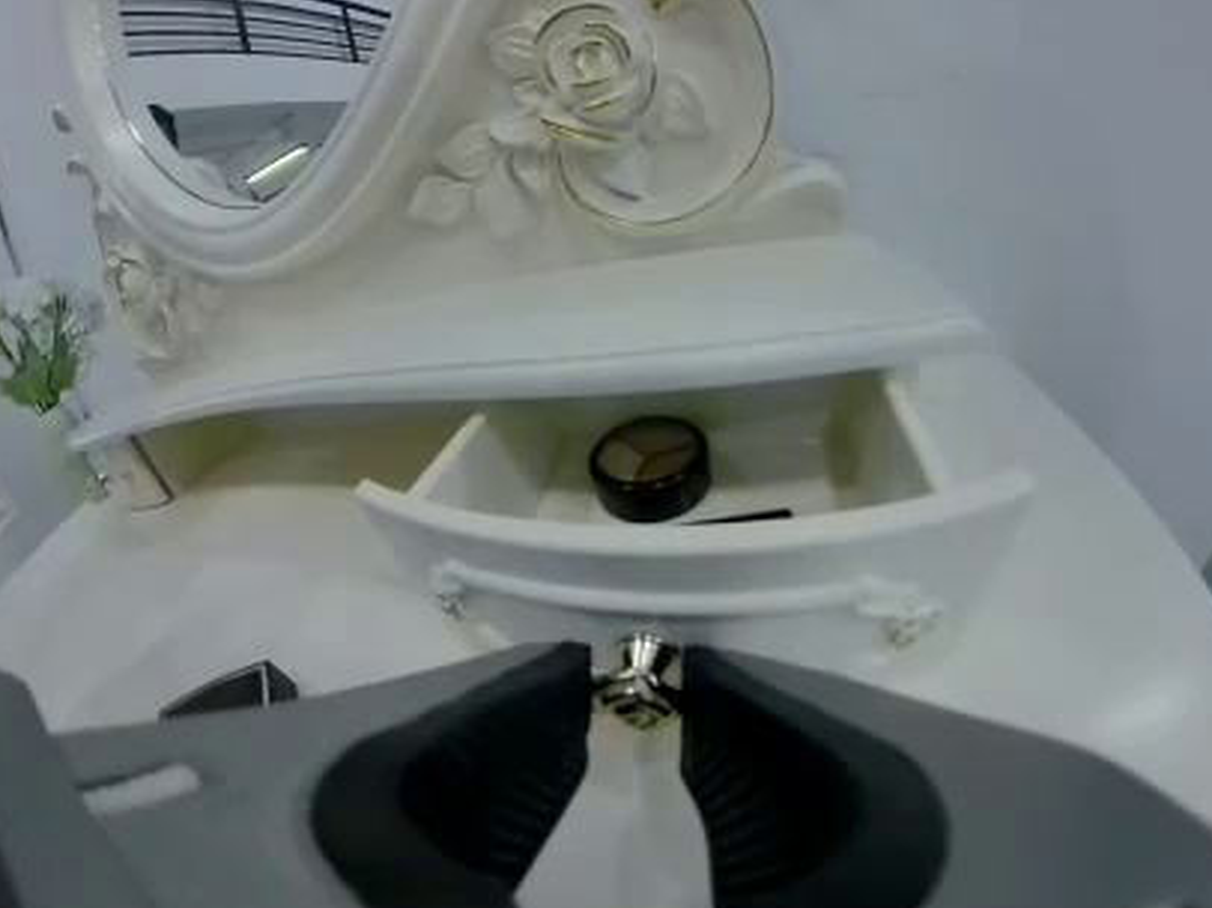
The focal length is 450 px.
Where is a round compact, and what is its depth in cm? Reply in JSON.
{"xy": [649, 461], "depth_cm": 17.3}
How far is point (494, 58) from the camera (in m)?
0.195
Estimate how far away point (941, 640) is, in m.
0.127
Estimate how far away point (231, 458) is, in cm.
34.3
